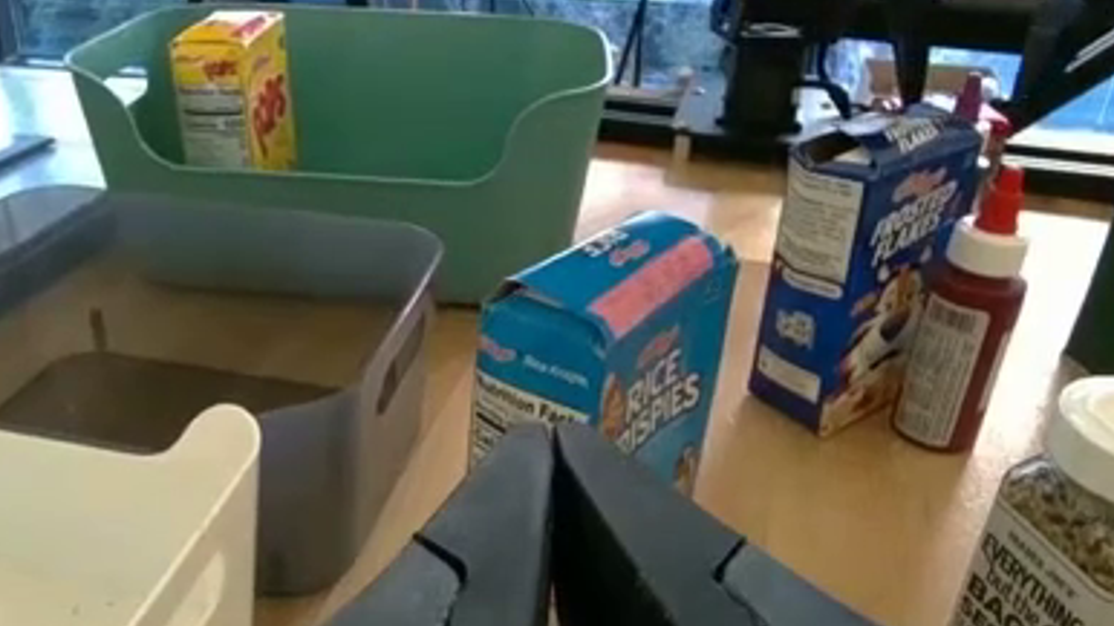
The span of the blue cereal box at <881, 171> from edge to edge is 64 mm.
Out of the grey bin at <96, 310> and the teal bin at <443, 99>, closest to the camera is the grey bin.
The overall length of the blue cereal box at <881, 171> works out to 131 mm.
